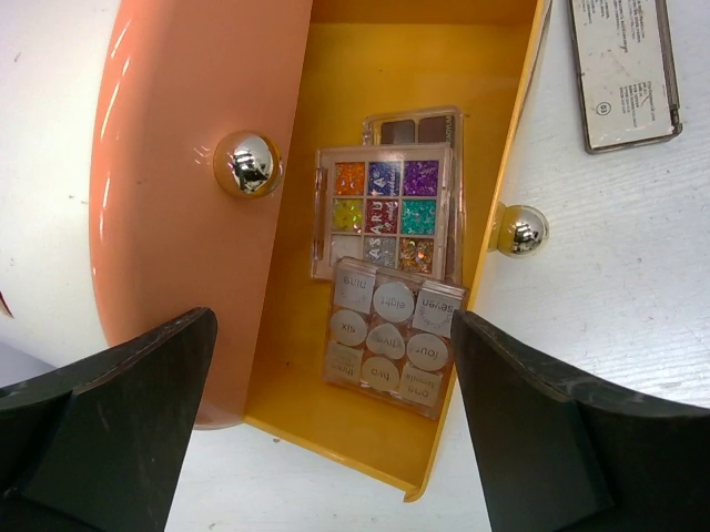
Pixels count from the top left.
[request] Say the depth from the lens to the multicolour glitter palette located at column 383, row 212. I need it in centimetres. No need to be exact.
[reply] 22 cm
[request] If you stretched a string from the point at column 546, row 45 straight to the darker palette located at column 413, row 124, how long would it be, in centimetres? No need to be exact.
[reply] 15 cm
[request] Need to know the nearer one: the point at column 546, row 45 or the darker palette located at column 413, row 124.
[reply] the darker palette located at column 413, row 124
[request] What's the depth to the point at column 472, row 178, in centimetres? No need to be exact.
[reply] 22 cm
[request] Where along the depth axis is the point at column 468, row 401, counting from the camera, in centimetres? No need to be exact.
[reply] 13 cm
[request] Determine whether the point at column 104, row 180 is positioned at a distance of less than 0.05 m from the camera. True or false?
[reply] false
